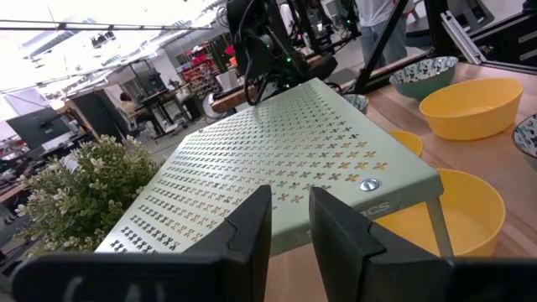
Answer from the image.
How far is the patterned bowl at pixel (523, 139) from where the picture was taken? Report lengths in meters. Round it. -> 0.28 m
At what distance from the camera does the leafy plant at pixel (82, 196) appear? Report lengths in meters. Round it. -> 0.31 m
What's the depth of the yellow mini bowl at pixel (478, 117) in this frame? Report lengths in meters. Round it. -> 0.34 m
In which direction and by how much should the end effector translate sideways to align with the leafy plant at pixel (82, 196)? Report lengths in meters. Round it. -> 0.23 m left
Looking at the image, how far left or right of the fingertips is the patterned bowl at pixel (523, 139)? Report lengths in meters. Round it. -> 0.25 m right
